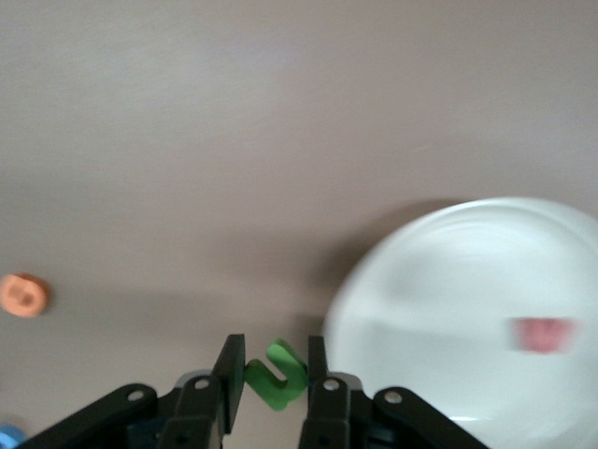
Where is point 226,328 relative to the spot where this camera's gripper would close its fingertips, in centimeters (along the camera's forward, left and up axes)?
(7.4, 3.8, -0.8)

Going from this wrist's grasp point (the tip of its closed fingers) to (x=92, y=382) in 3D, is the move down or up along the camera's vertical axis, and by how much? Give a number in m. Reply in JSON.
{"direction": "down", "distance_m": 0.045}

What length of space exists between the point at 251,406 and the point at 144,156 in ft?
0.59

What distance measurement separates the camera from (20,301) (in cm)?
22.2

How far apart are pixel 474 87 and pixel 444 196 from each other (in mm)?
69

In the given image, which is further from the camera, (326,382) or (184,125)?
(184,125)

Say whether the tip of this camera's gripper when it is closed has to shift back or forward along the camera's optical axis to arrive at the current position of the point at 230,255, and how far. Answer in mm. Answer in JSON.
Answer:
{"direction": "forward", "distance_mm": 67}

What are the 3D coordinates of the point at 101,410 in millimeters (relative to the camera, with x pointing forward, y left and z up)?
(103, 58, -53)

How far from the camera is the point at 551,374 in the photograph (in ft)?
0.80

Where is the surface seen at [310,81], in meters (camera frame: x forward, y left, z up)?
(0.216, -0.006, 0.086)

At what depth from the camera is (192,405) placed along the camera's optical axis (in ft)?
0.35

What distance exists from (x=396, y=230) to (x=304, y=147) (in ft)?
0.26

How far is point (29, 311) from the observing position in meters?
0.22

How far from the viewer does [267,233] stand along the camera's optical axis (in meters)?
0.23

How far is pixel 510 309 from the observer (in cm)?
23.7

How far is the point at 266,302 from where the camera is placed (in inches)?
9.29

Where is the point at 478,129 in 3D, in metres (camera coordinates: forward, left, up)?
(0.224, -0.110, 0.060)

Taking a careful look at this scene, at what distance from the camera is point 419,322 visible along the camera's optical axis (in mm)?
237

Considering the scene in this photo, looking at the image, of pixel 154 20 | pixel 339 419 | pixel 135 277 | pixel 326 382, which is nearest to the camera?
pixel 339 419

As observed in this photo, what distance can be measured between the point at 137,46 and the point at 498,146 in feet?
0.75

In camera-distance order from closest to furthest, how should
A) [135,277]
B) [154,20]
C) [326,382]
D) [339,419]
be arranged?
[339,419] < [326,382] < [154,20] < [135,277]

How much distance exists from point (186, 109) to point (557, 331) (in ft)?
0.92

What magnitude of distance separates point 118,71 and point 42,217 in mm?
102

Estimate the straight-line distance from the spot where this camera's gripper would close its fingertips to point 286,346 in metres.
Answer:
0.01

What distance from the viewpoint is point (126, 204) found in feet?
0.73

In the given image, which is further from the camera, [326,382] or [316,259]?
[316,259]

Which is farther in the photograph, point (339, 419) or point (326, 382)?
point (326, 382)
